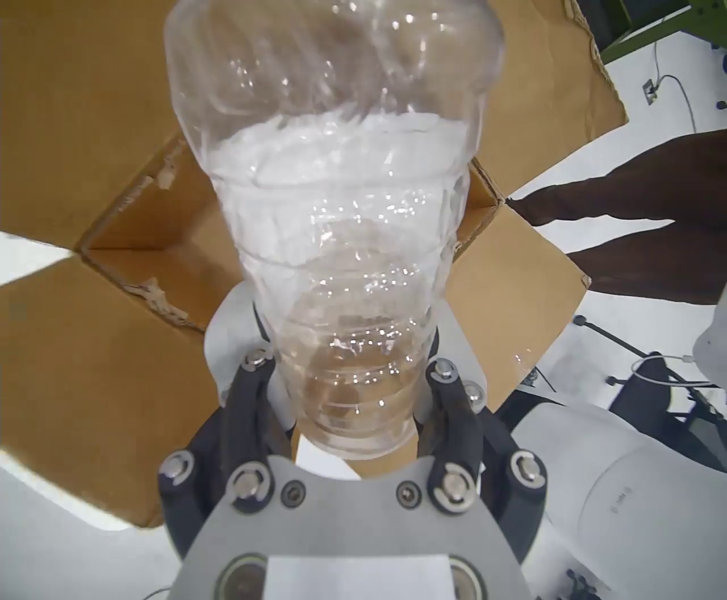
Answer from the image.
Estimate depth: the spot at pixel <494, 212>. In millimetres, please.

278 millimetres

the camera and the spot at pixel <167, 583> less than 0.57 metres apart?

no

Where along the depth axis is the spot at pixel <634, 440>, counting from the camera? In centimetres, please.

38 centimetres

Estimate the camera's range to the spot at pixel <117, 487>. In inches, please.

5 inches

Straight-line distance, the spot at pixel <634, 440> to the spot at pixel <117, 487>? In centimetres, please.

62 centimetres

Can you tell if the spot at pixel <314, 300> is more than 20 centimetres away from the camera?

no

